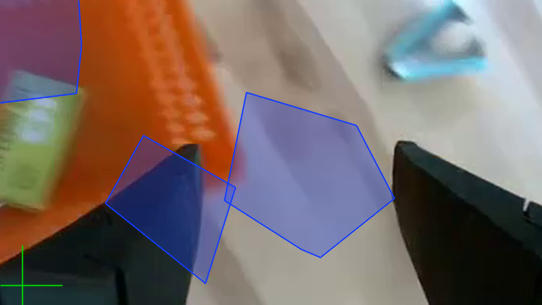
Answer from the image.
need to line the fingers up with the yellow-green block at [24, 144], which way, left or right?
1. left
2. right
1. left
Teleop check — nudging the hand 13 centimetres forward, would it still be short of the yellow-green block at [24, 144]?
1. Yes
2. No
2. No
